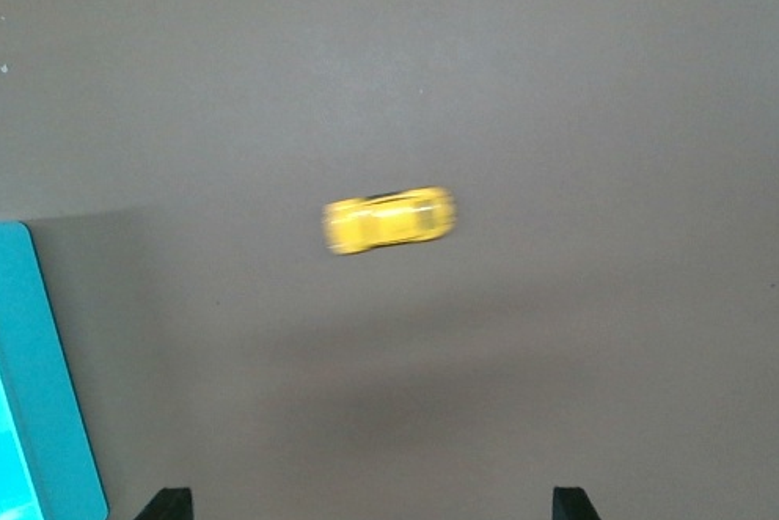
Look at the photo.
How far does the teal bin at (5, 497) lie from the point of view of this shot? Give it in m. About 0.595m.
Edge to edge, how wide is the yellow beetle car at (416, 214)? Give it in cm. Somewhere near 4.6cm.
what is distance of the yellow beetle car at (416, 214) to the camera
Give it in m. The depth is 0.556m.
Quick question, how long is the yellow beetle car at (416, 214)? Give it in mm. Around 121mm long.
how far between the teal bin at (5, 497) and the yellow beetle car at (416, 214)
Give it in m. Around 0.491m.
